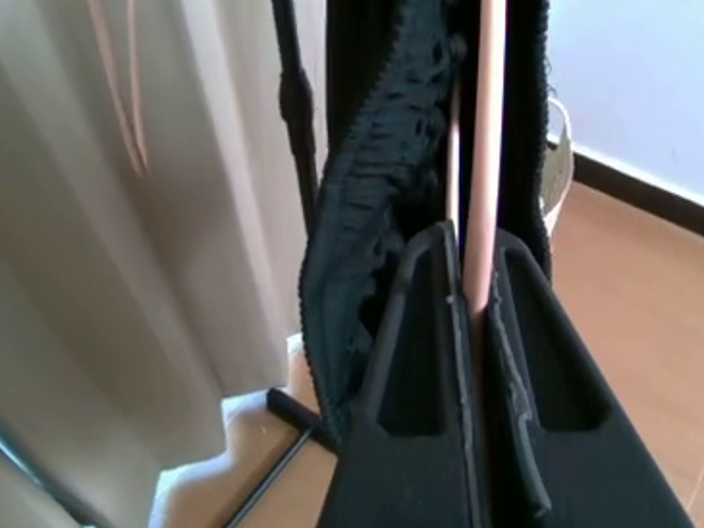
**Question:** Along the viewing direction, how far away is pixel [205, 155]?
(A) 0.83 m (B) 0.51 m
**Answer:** (A)

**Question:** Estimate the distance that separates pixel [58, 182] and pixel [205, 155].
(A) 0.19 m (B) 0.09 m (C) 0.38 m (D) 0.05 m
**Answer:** (A)

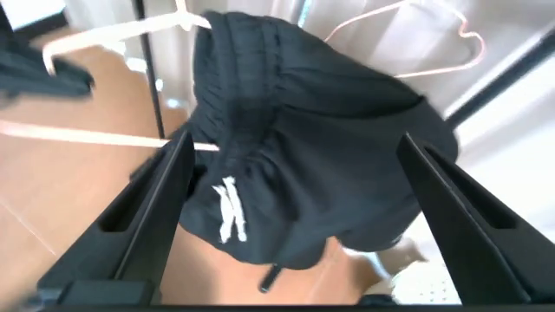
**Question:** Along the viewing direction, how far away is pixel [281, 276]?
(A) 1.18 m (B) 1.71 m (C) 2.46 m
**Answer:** (A)

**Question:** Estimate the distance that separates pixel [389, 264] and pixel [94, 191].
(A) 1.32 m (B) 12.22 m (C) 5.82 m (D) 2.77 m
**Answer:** (A)

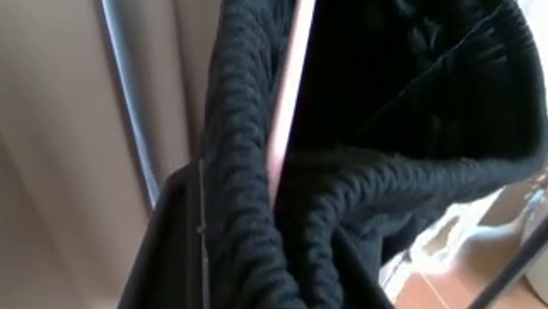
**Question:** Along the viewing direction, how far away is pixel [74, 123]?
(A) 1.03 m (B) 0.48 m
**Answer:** (B)

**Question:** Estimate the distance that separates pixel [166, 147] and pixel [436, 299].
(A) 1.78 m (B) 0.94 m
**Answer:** (B)

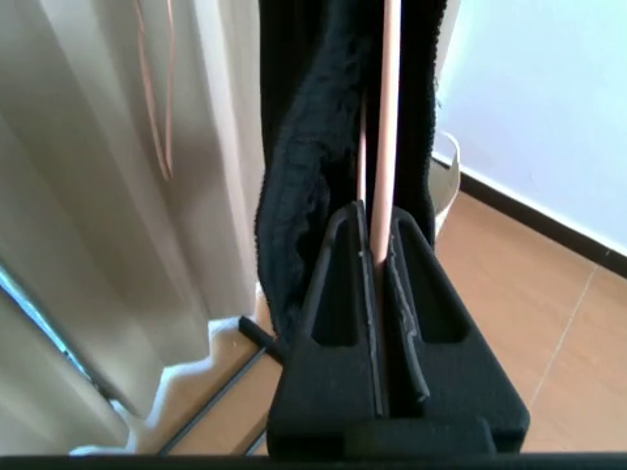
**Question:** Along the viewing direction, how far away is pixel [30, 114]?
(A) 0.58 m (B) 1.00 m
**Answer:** (A)

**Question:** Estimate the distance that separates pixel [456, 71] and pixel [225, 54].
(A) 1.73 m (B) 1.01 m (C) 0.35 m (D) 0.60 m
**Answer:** (B)

